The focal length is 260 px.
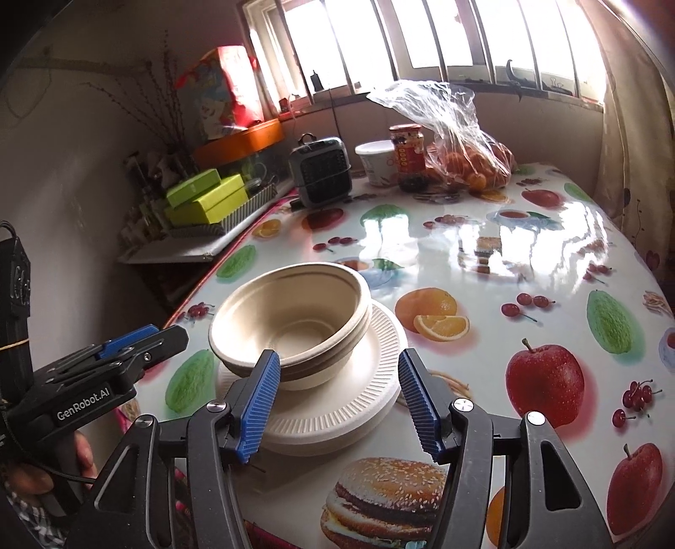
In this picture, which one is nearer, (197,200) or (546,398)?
(546,398)

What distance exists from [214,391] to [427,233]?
34.4cm

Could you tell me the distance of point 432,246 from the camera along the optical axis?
13.03 inches

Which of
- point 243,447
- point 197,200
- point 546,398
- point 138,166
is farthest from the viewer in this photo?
point 138,166

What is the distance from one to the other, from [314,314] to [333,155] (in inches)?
13.93

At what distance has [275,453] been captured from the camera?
177 millimetres

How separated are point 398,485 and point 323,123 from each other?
0.862 metres

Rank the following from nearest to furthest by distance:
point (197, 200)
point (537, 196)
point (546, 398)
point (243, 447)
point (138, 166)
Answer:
point (243, 447), point (546, 398), point (537, 196), point (197, 200), point (138, 166)

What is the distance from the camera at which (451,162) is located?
432 mm

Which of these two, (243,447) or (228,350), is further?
(228,350)

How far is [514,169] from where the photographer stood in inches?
18.12

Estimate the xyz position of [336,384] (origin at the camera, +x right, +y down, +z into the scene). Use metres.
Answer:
(-0.001, 0.077, 0.195)

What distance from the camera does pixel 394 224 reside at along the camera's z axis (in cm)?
39.5

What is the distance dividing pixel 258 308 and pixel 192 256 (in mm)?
426

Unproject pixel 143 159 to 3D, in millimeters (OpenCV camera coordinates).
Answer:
(-838, -552, 790)

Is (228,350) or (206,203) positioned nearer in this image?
(228,350)

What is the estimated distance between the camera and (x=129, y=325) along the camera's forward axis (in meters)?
0.861

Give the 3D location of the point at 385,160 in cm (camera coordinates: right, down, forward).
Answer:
(10.1, -26.4, 49.0)

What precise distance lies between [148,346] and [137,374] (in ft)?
0.078

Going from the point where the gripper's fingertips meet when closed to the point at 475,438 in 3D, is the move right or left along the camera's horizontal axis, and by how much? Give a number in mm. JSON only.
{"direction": "right", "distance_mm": 40}

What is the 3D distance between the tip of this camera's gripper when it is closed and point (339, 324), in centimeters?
9.4

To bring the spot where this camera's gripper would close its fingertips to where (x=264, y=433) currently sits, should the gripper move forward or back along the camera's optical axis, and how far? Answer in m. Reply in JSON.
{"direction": "forward", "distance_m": 0.026}

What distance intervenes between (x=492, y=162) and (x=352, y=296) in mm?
423

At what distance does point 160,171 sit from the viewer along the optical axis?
0.805 metres

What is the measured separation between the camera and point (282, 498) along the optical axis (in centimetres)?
14.6

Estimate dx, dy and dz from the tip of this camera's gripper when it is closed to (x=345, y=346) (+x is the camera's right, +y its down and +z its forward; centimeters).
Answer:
(0.4, 0.0, 3.0)

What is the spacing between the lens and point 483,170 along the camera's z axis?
0.401m
